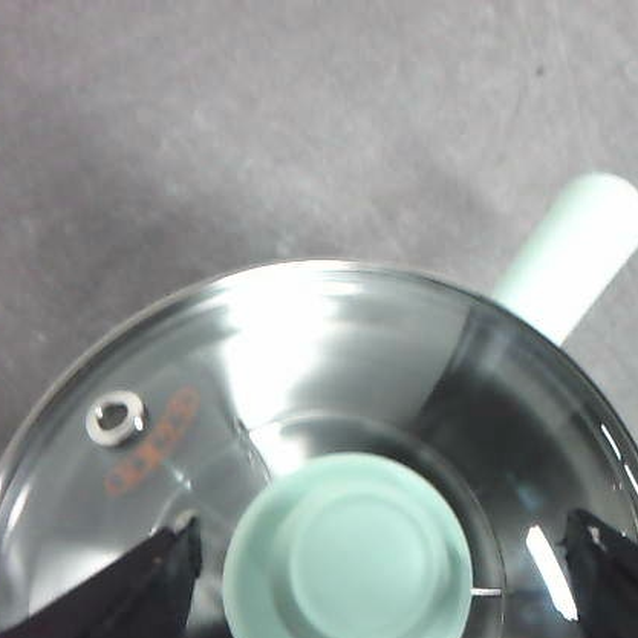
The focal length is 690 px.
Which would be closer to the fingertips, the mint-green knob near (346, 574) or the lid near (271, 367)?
the mint-green knob
